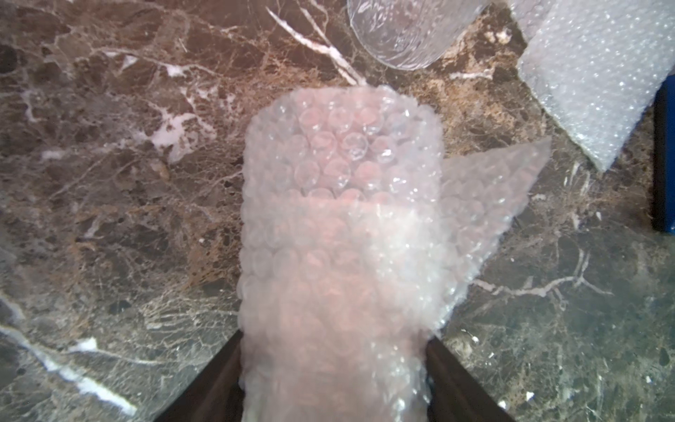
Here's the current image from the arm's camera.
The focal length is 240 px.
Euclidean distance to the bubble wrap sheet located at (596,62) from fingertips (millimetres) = 314
